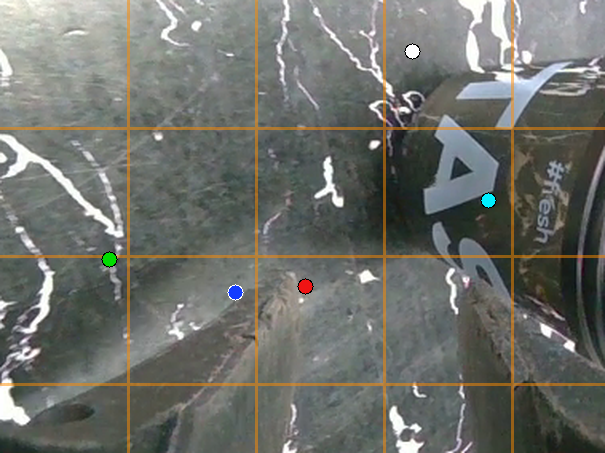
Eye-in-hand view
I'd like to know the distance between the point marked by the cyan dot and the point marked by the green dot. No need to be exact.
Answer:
0.10 metres
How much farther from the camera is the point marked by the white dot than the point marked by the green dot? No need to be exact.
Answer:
0.03 metres
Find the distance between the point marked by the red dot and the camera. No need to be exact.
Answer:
0.21 metres
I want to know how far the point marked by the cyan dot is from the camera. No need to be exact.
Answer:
0.17 metres
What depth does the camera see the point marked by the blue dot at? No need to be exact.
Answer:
0.20 metres
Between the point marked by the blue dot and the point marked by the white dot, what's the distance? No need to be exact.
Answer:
0.09 metres
